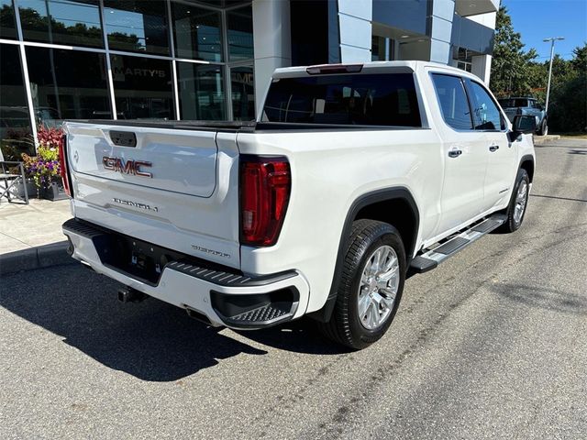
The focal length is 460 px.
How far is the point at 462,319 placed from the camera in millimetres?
3791

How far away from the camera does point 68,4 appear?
9.35 m

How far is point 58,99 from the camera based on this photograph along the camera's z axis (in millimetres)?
9359

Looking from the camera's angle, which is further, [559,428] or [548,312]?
[548,312]

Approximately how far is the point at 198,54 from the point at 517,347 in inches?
429

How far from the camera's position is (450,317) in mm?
3826

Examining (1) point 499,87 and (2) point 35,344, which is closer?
(2) point 35,344

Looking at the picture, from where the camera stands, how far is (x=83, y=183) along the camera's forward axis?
3.39m

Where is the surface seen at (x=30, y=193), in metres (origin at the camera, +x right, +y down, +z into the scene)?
(-4.65, -0.46, 8.17)

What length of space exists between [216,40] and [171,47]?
4.79 ft

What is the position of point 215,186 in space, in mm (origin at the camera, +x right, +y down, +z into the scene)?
(-406, -173, 2391)

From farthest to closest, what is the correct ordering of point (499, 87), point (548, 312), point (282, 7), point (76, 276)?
point (499, 87) → point (282, 7) → point (76, 276) → point (548, 312)

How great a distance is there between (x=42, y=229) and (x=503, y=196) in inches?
230

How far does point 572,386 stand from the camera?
2.86m

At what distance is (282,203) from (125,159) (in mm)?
1186

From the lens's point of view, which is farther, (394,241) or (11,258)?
(11,258)

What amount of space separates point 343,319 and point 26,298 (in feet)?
9.95

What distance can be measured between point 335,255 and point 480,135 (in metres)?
2.57

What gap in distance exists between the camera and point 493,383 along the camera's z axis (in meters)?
2.91

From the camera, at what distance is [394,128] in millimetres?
3373

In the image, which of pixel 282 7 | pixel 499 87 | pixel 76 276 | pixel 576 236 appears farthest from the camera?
pixel 499 87

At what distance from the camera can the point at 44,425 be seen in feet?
8.33

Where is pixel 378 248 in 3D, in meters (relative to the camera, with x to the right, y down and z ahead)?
(0.57, 0.20, 3.13)
